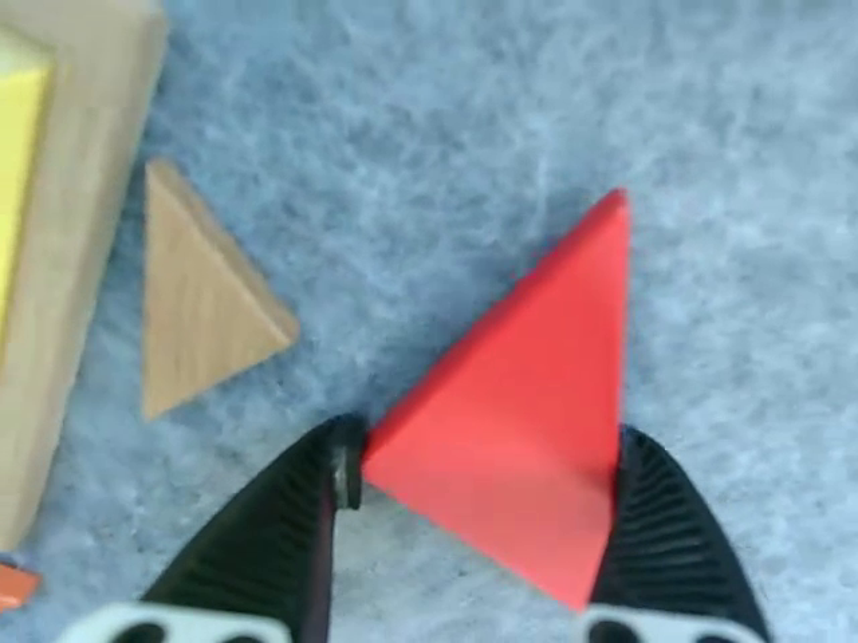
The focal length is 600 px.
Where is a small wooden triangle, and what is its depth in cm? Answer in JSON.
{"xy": [216, 320], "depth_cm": 10.1}
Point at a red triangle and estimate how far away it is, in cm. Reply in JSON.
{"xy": [499, 449], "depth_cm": 10.2}
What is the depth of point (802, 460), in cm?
11.8
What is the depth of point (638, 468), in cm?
10.1
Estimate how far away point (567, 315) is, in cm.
9.0
